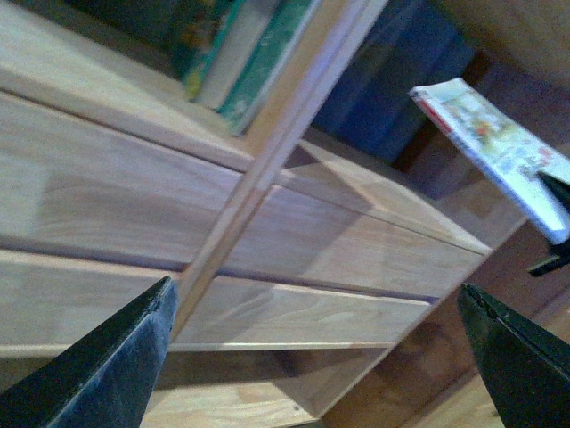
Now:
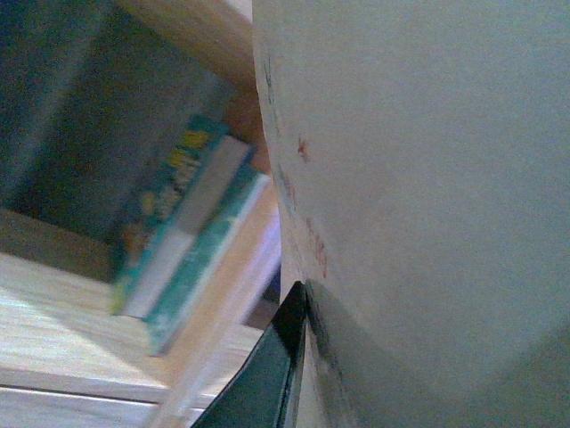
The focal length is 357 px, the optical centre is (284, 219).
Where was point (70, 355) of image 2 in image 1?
[166, 117]
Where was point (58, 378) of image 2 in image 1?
[161, 129]
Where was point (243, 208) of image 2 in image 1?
out of view
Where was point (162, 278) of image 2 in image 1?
[238, 64]
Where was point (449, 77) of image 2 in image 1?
out of view
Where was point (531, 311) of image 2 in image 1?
out of view
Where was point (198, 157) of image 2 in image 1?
out of view
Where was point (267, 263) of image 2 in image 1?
[358, 29]
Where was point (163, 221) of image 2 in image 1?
[236, 3]
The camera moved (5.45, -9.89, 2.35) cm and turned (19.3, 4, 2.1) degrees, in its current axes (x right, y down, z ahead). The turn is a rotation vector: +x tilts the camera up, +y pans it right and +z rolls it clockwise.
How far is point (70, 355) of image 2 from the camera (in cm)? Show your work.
Match in image 1: (166, 117)
Lens distortion: small
With the camera's turn undone = (166, 117) rotated by (-19.3, -4, -2.1) degrees = (141, 244)
Parallax in y = 244 − 355 = -111 px
Pixels from centre = 244 − 219 = 25 px
Depth = (focal length × move down − pixels from centre × move ahead) ÷ parallax = (357 × (-9.89) − 25 × 2.35) ÷ (-111) = (-3530.73 − 58.75) ÷ (-111) = -3589.48 ÷ (-111) = 32.3 cm
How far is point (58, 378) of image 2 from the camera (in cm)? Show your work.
Match in image 1: (161, 129)
Lens distortion: small
With the camera's turn undone = (161, 129) rotated by (-19.3, -4, -2.1) degrees = (135, 255)
Parallax in y = 255 − 378 = -123 px
Pixels from centre = 255 − 219 = 36 px
Depth = (focal length × move down − pixels from centre × move ahead) ÷ parallax = (357 × (-9.89) − 36 × 2.35) ÷ (-123) = (-3530.73 − 84.6) ÷ (-123) = -3615.33 ÷ (-123) = 29.4 cm
